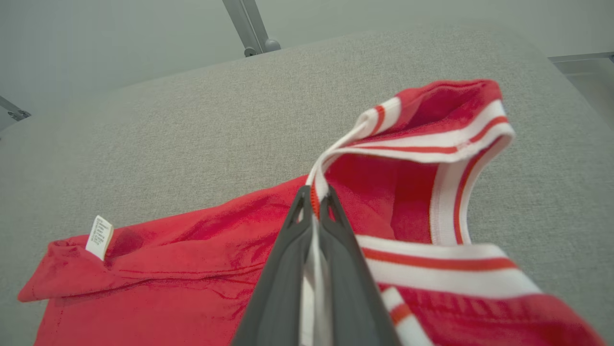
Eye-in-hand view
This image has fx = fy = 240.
(1) Checking: how far is point (x=508, y=39) from my camera right now? Give it in m.
Solution: About 0.276 metres
(2) At what distance from the camera does point (x=497, y=183) appear? Give it in m.
Solution: About 0.187 metres
(3) Would you say point (x=409, y=33) sits under 0.1 metres away from the camera?
Solution: No
(4) What's the spatial distance between point (x=497, y=183) and point (x=569, y=238)? Give it in m.
Solution: About 0.057 metres
(5) How far apart are point (x=304, y=21) and point (x=508, y=39) in real space, point to point? Give it in m.
Solution: About 0.456 metres
